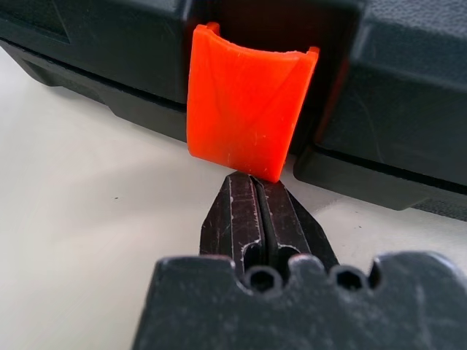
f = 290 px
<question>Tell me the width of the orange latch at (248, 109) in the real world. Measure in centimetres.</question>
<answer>Just about 2.6cm.</answer>
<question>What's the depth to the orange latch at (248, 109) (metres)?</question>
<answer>0.066m from the camera.</answer>
